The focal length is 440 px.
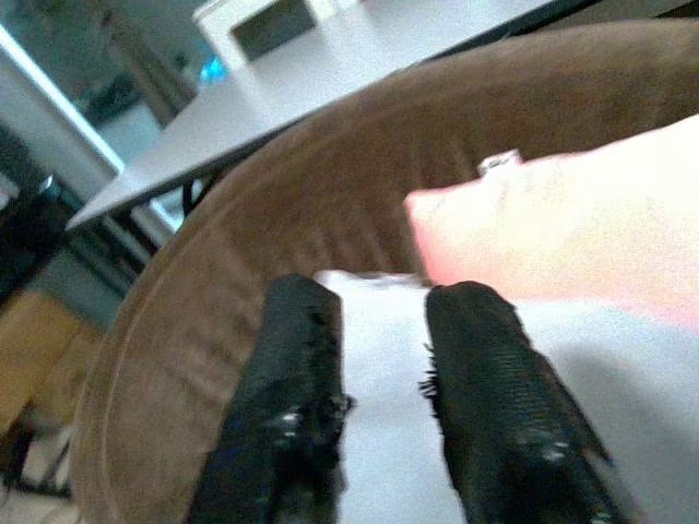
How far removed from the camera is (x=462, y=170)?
43.9cm

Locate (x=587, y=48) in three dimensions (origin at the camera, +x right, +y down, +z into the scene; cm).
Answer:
(20.8, -18.7, 39.1)

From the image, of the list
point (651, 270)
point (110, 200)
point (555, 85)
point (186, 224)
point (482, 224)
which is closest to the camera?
point (651, 270)

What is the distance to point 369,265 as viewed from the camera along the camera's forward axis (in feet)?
1.65

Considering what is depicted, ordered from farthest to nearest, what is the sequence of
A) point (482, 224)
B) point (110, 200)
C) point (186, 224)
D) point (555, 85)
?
1. point (110, 200)
2. point (186, 224)
3. point (555, 85)
4. point (482, 224)

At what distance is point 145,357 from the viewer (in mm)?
511

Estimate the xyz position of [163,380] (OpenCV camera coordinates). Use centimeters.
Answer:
(-21.7, 14.0, 50.8)

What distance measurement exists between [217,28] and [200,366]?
100.2 centimetres

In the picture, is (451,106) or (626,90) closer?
(626,90)

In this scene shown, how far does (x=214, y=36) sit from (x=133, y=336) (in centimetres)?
96.9

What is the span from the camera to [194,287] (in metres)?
0.54

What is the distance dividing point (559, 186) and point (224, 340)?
40.3cm

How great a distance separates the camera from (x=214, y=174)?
2.273 feet

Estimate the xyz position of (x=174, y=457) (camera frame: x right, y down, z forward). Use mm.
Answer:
(-201, 225, 499)

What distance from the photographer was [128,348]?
1.687 feet

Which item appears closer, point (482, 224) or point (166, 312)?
point (482, 224)

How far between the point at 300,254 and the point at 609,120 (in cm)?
33.4

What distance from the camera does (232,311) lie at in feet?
1.76

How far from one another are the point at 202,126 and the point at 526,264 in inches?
30.11

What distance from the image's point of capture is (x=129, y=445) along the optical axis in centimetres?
48.5

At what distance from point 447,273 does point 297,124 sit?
1.067 ft

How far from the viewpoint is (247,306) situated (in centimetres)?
53.8
